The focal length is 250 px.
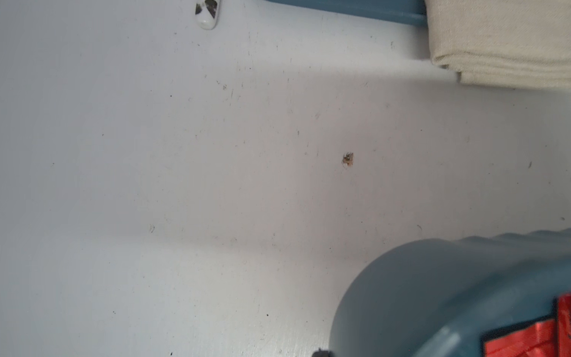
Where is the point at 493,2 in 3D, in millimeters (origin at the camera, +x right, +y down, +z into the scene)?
(156, -123, 189)

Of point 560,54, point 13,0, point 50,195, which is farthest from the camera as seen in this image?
point 13,0

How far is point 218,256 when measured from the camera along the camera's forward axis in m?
0.205

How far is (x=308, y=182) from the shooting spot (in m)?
0.205

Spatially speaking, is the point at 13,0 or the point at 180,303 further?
the point at 13,0

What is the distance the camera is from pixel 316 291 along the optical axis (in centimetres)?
19.0

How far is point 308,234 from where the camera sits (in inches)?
7.80

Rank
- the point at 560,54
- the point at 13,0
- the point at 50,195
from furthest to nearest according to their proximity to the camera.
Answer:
the point at 13,0, the point at 50,195, the point at 560,54

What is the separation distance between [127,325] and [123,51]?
219 millimetres

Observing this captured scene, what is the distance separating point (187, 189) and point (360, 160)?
14.3cm

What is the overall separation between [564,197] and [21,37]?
0.479 m

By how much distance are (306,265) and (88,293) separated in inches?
7.02

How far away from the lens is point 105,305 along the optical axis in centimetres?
21.1

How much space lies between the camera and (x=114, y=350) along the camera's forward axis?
0.204 metres

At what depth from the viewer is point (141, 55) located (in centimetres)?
24.6

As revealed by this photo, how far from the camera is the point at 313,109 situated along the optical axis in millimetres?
215

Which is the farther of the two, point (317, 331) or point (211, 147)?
point (211, 147)

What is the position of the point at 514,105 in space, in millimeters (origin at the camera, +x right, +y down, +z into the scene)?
(185, -55, 195)

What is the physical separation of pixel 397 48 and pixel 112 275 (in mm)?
292

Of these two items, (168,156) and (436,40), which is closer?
(436,40)

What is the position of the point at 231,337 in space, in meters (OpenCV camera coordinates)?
(-0.041, 0.116, 0.193)

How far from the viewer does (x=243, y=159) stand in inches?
8.51

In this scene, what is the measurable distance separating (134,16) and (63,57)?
7.1 cm
